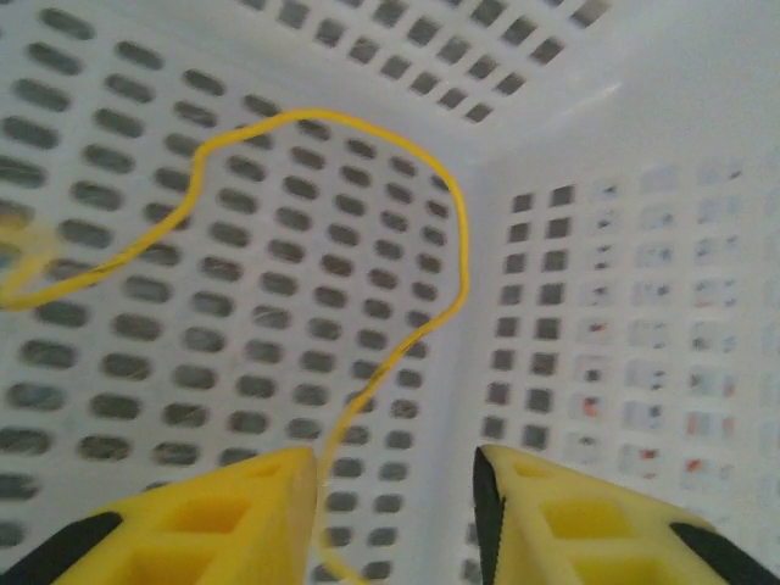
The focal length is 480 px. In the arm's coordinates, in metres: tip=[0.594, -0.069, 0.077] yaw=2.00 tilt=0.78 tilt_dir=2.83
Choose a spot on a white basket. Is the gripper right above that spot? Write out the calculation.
White basket: pixel (605, 133)
Where the gripper would land: (299, 433)
Error right in the image ≈ 0.072 m
Error up in the image ≈ 0.083 m
Image right, in the arm's axes = (cos(yaw), sin(yaw)) = (cos(2.00), sin(2.00)) = (-0.416, 0.909)
Image up, in the arm's axes = (-sin(yaw), cos(yaw)) = (-0.909, -0.416)
Move = error right × image right + error up × image up = 0.072 × (-0.416, 0.909) + 0.083 × (-0.909, -0.416) = (-0.105, 0.031) m
Target = tip + move = (0.594, -0.069) + (-0.105, 0.031) = (0.489, -0.038) m
Length of the move = √((-0.105)² + 0.031²) = 0.109 m
Lined up (within 0.02 m)? 0.109 ≥ 0.02, so no
